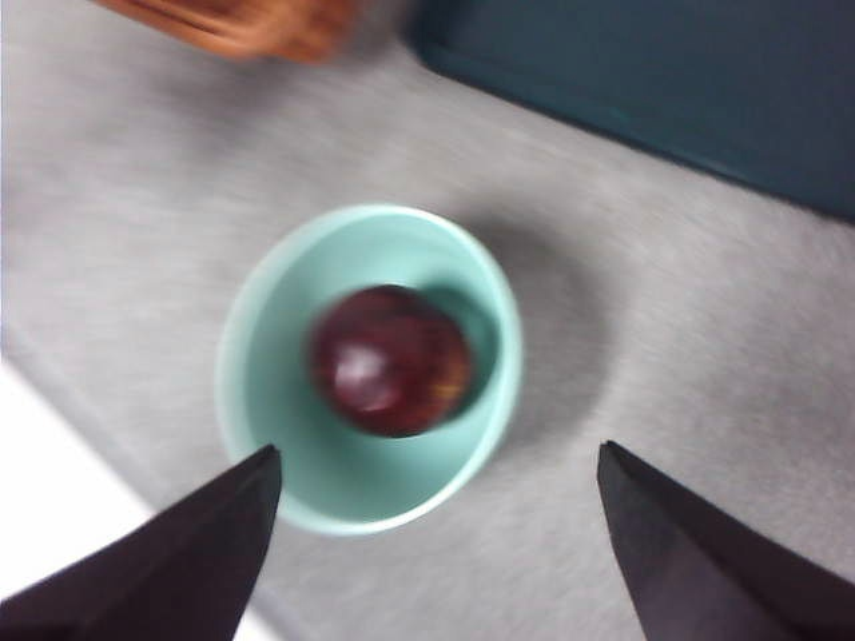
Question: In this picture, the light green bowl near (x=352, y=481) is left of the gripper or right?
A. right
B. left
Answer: B. left

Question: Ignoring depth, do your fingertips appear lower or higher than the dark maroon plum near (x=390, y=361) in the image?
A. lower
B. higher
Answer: A. lower

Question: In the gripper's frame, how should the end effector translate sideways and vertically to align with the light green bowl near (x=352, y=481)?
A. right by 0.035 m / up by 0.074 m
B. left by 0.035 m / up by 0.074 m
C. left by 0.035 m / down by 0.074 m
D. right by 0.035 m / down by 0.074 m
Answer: C. left by 0.035 m / down by 0.074 m

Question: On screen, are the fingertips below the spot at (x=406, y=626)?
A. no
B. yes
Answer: A. no

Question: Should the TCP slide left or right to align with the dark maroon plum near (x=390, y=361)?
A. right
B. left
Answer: B. left

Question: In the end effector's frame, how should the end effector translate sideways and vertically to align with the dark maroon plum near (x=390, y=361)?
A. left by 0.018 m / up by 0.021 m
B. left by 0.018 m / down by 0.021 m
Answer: B. left by 0.018 m / down by 0.021 m

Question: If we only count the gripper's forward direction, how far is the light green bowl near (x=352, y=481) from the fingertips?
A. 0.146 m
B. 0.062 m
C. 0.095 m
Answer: C. 0.095 m

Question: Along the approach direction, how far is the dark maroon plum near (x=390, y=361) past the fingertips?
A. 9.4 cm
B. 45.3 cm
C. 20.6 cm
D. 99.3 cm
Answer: A. 9.4 cm

